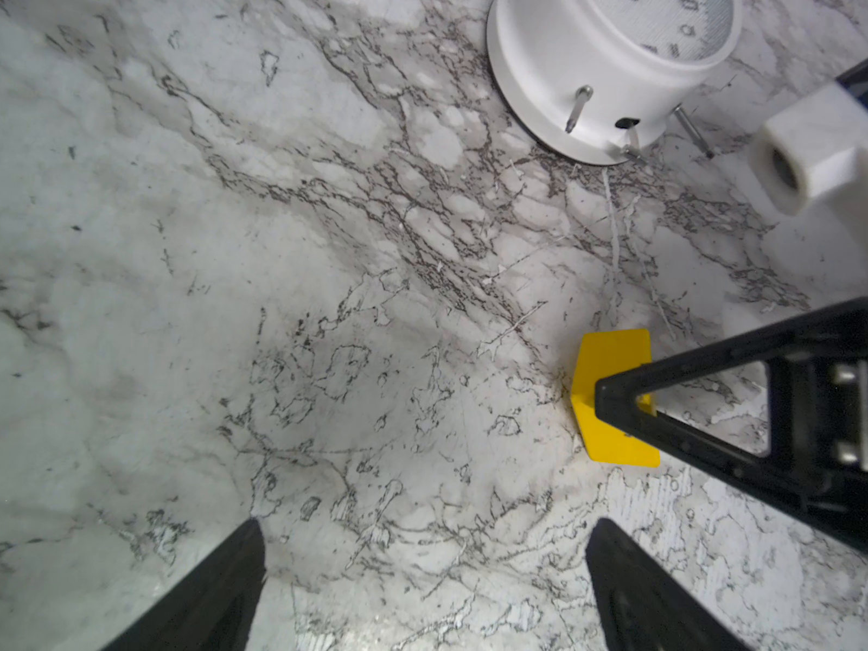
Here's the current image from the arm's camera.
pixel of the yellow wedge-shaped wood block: x=612, y=361
